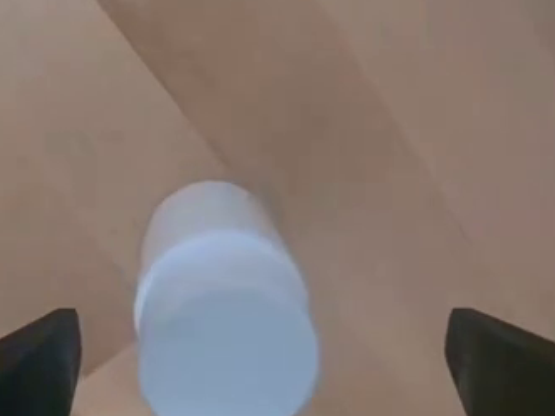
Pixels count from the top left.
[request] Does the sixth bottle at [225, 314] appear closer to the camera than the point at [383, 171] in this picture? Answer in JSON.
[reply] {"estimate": true}
